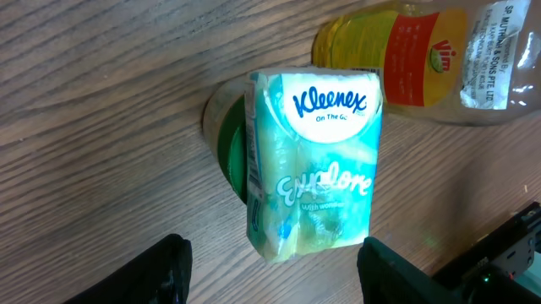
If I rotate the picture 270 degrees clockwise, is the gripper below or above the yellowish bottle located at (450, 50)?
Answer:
Below
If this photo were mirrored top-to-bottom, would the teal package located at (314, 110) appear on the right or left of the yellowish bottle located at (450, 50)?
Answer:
Left
